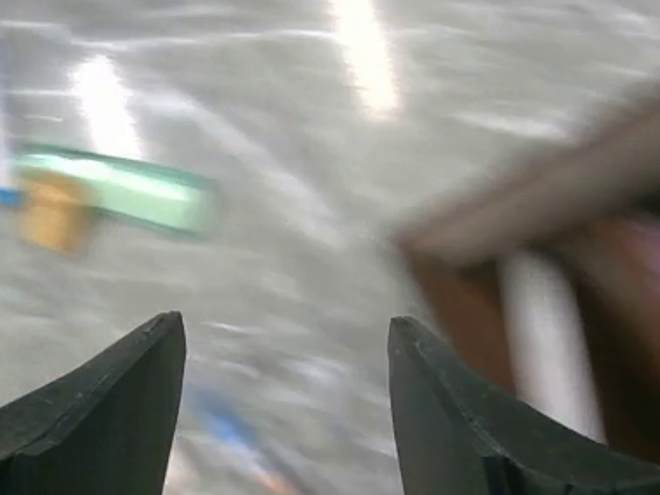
Which is further off, the spot at pixel (94,471) or the spot at pixel (13,84)?
The farther one is the spot at pixel (13,84).
From the camera's point of view, is the spot at pixel (101,120) more than 6 inches away? Answer yes or no.
yes
which one closer to camera, the spot at pixel (136,132) or the spot at pixel (150,494)?
the spot at pixel (150,494)
